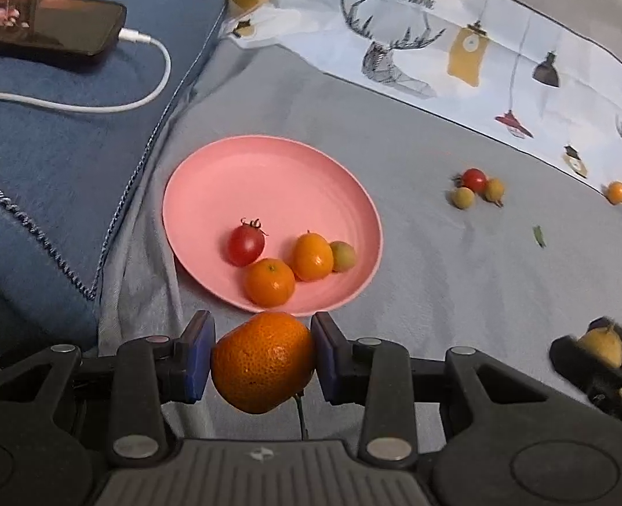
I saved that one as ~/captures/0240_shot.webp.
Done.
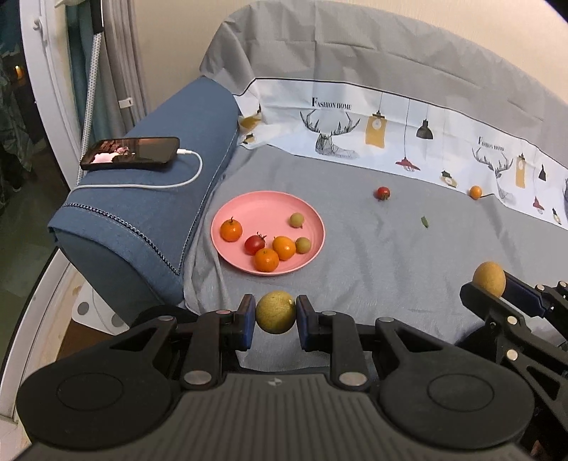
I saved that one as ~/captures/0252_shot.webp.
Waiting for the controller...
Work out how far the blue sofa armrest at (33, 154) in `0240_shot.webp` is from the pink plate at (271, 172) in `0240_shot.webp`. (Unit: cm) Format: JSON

{"value_cm": 25.5}

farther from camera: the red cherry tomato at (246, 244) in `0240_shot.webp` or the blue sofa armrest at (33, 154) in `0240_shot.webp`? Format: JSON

{"value": "red cherry tomato"}

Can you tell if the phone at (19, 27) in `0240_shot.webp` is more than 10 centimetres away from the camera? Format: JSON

{"value": true}

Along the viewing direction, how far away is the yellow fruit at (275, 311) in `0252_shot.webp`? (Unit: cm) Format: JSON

{"value_cm": 12.5}

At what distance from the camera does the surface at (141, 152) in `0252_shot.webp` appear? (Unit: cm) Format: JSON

{"value_cm": 35.0}

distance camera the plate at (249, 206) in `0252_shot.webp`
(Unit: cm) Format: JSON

{"value_cm": 51.5}

